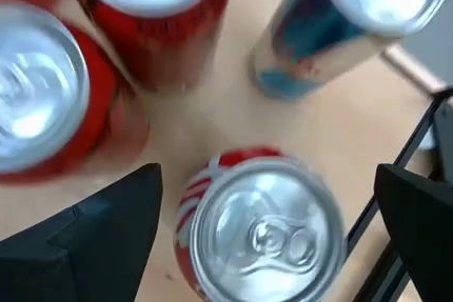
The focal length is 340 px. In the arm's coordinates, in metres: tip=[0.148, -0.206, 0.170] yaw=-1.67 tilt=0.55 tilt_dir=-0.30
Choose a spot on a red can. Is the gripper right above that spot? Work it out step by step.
Red can: pixel (258, 232)
Going straight down, the gripper lands at: (272, 182)
Error right in the picture ~ -0.004 m
Error up in the picture ~ -0.017 m
Picture right, in the arm's axes = (cos(yaw), sin(yaw)) = (cos(-1.67), sin(-1.67)) = (-0.099, -0.995)
Picture up, in the arm's axes = (-sin(yaw), cos(yaw)) = (0.995, -0.099)
Move = error right * picture right + error up * picture up = -0.004 * (-0.099, -0.995) + (-0.017) * (0.995, -0.099) = (-0.017, 0.006) m
Target = tip + move = (0.148, -0.206) + (-0.017, 0.006) = (0.131, -0.200) m
Distance to move = sqrt((-0.017)**2 + 0.006**2) = 0.018 m
Lined up (within 0.02 m)? 0.018 < 0.02, so yes
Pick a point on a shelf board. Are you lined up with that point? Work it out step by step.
Shelf board: pixel (225, 117)
Going straight down, the gripper lands at: (272, 182)
Error right in the picture ~ -0.009 m
Error up in the picture ~ 0.045 m
Picture right, in the arm's axes = (cos(yaw), sin(yaw)) = (cos(-1.67), sin(-1.67)) = (-0.099, -0.995)
Picture up, in the arm's axes = (-sin(yaw), cos(yaw)) = (0.995, -0.099)
Move = error right * picture right + error up * picture up = -0.009 * (-0.099, -0.995) + 0.045 * (0.995, -0.099) = (0.046, 0.004) m
Target = tip + move = (0.148, -0.206) + (0.046, 0.004) = (0.194, -0.202) m
Distance to move = sqrt(0.046**2 + 0.004**2) = 0.046 m
Lined up (within 0.02 m)? 0.046 >= 0.02, so no
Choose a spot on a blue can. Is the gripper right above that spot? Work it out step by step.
Blue can: pixel (363, 9)
Going straight down, the gripper lands at: (272, 182)
Error right in the picture ~ 0.031 m
Error up in the picture ~ 0.059 m
Picture right, in the arm's axes = (cos(yaw), sin(yaw)) = (cos(-1.67), sin(-1.67)) = (-0.099, -0.995)
Picture up, in the arm's axes = (-sin(yaw), cos(yaw)) = (0.995, -0.099)
Move = error right * picture right + error up * picture up = 0.031 * (-0.099, -0.995) + 0.059 * (0.995, -0.099) = (0.056, -0.037) m
Target = tip + move = (0.148, -0.206) + (0.056, -0.037) = (0.204, -0.243) m
Distance to move = sqrt(0.056**2 + (-0.037)**2) = 0.067 m
Lined up (within 0.02 m)? 0.067 >= 0.02, so no
